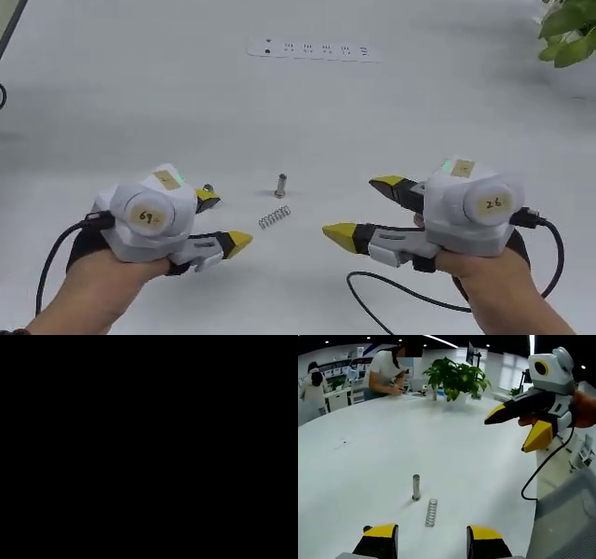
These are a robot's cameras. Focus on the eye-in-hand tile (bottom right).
Give the depth of pixel column 500, row 508 relative to the camera. In cm, please. Use a full sentence.
Answer:
From where the picture was taken, pixel column 500, row 508 is about 24.2cm away.
I want to know how far the spring near column 431, row 511 is from the camera. In cm, please. Use a full sentence.
Answer:
The spring near column 431, row 511 appears at a camera distance of 21.3cm.
Please estimate how far pixel column 374, row 525 lies from the spring near column 431, row 511. In cm, please. Use a full sentence.
Answer:
A straight line from pixel column 374, row 525 to the spring near column 431, row 511 would be 10.4cm long.
how far apart pixel column 500, row 508 and pixel column 389, row 503
In cm, please. Use a full sentence.
Answer:
The real-world distance between pixel column 500, row 508 and pixel column 389, row 503 is approximately 22.0cm.
Work out how much farther pixel column 389, row 503 lies from the camera than pixel column 374, row 525 does. In cm, please. Use a full sentence.
Answer:
From the camera, pixel column 389, row 503 is more distant than pixel column 374, row 525 by 4.6cm.
